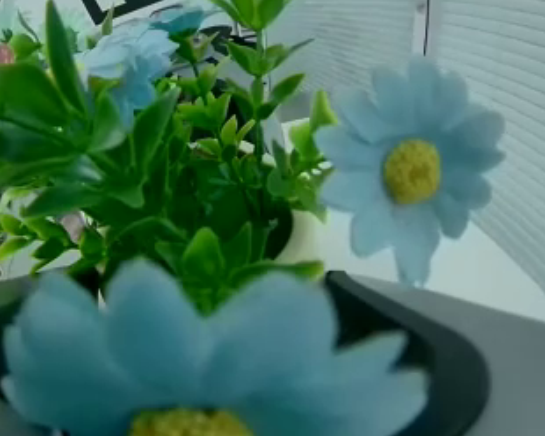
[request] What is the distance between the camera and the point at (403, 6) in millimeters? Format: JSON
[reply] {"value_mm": 473}
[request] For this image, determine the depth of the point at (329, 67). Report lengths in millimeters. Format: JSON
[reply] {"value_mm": 861}
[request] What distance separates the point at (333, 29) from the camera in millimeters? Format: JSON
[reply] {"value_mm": 743}
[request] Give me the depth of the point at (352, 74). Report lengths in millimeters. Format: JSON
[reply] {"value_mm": 763}
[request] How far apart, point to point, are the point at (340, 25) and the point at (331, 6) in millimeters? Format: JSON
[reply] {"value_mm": 77}
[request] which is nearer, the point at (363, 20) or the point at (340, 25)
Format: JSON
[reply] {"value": "point at (363, 20)"}
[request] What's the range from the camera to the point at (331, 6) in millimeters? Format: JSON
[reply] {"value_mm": 693}
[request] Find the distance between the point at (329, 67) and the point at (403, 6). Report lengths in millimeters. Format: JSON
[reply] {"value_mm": 407}
